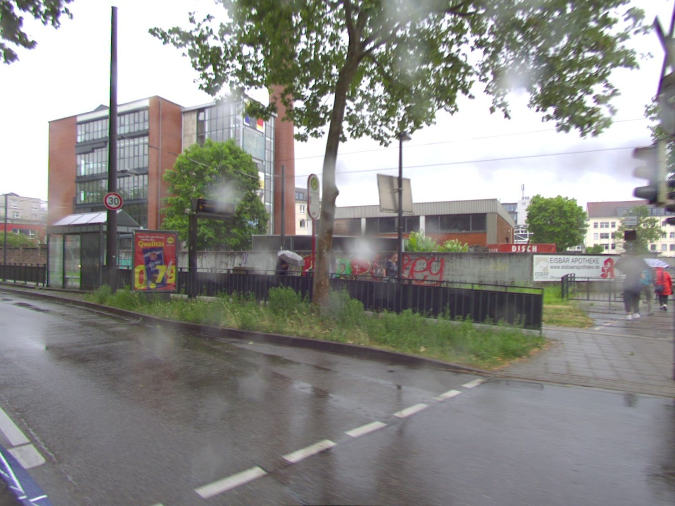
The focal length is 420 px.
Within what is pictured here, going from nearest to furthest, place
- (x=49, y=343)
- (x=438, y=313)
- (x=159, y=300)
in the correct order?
1. (x=49, y=343)
2. (x=438, y=313)
3. (x=159, y=300)

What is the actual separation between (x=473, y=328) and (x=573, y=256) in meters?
14.7

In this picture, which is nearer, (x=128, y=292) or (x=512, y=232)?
(x=128, y=292)

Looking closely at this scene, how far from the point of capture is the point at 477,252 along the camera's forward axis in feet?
66.8

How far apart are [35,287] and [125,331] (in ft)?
32.5

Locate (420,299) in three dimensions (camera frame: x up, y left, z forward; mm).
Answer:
(-1051, -1929, 9766)

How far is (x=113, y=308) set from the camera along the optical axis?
12447mm

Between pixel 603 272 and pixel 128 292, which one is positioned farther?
pixel 603 272

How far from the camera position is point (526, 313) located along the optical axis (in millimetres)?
8748

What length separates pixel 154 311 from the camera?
36.5ft

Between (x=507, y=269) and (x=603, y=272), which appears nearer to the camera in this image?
(x=507, y=269)

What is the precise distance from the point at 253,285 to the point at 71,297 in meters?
8.08

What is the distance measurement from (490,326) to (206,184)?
113 ft

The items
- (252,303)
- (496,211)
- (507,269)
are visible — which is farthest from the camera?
(496,211)

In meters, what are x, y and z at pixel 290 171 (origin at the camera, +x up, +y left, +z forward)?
(9.63, 5.67, 51.12)

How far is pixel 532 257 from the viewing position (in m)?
20.0

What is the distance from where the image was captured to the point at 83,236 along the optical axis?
1662cm

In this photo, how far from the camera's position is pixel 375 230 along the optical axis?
32.4 m

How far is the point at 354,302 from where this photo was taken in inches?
359

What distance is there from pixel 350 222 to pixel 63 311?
1905 cm

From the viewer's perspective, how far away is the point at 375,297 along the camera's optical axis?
1026cm

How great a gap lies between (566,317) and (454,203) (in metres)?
14.7

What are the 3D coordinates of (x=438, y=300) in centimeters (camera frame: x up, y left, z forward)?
(-104, -230, 956)
